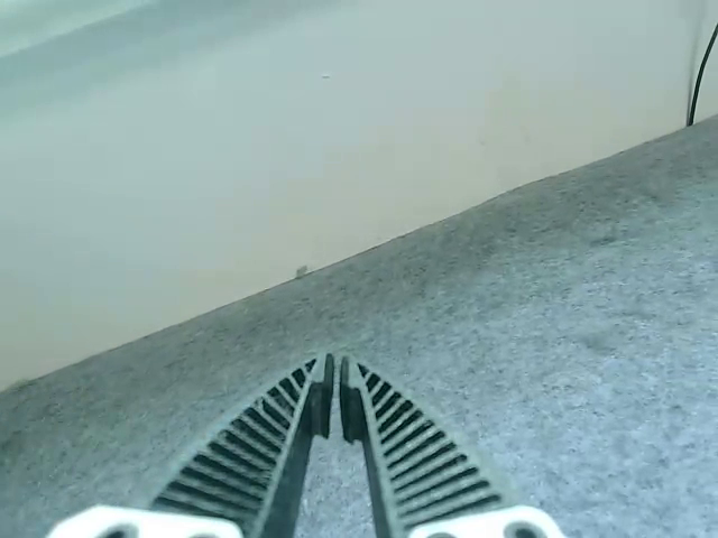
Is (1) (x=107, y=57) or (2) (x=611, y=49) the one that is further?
(2) (x=611, y=49)

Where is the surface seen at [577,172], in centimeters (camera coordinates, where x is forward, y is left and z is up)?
(46.3, -18.7, 9.0)

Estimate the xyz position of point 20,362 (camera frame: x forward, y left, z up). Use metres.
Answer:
(0.449, 0.311, -0.082)

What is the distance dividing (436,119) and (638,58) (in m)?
0.189

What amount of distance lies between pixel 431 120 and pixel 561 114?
0.122m

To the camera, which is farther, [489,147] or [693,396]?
[489,147]

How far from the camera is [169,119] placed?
0.388 meters

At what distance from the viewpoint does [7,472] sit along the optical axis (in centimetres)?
35.0

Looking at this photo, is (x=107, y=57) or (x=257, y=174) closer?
(x=107, y=57)

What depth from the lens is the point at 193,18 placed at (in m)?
0.361

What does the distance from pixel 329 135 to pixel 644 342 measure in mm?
278

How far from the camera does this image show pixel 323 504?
0.815 feet

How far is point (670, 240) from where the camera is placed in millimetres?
342

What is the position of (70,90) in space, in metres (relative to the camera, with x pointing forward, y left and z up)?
(0.364, 0.217, 0.129)

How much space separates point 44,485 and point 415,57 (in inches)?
15.94

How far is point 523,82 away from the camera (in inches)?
17.11

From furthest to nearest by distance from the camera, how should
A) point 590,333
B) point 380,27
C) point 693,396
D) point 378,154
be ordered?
point 378,154, point 380,27, point 590,333, point 693,396

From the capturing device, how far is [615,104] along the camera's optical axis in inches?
18.15

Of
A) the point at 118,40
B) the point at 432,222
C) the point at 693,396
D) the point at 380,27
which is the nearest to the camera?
the point at 693,396

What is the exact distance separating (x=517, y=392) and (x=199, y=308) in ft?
0.996

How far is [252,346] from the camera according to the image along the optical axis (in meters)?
0.388

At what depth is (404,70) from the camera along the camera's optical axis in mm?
409
